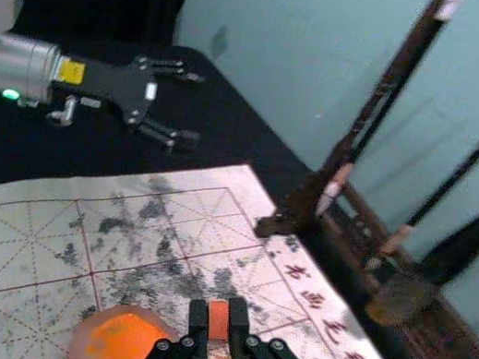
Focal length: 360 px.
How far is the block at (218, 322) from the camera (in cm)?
14.6
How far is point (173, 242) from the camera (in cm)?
39.8
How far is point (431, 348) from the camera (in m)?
0.293
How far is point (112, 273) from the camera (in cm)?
35.2
